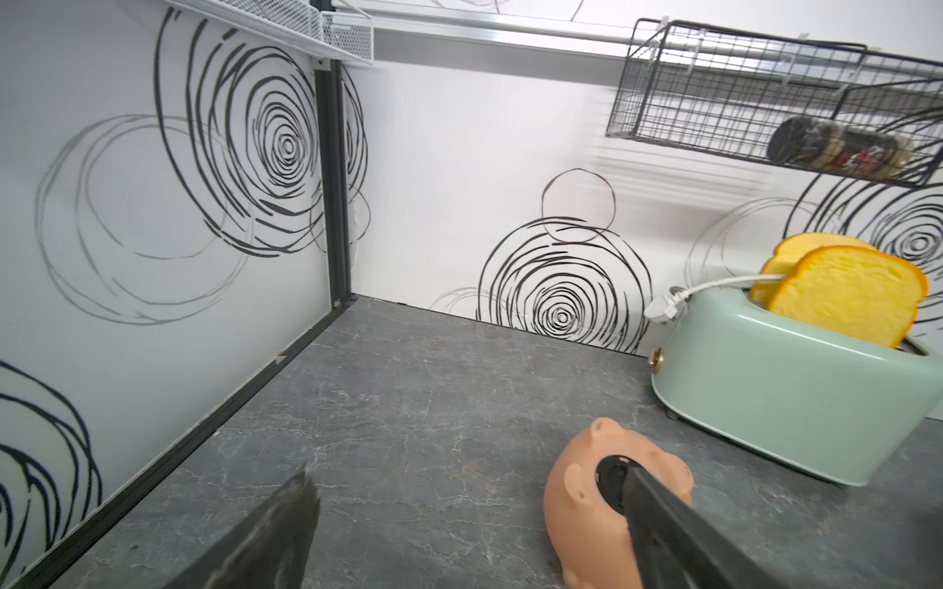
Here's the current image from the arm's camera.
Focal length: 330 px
Compute the lateral displacement of the mint toaster at (x=820, y=397) from the center of the fingertips. Say it as you would aloud.
Right by thirty-seven centimetres.
Ignoring left-right and up-down, how far ahead of the fingers along the gripper's pointing direction is the mint toaster at (x=820, y=397)? Say it as you would aloud.
Twenty centimetres.
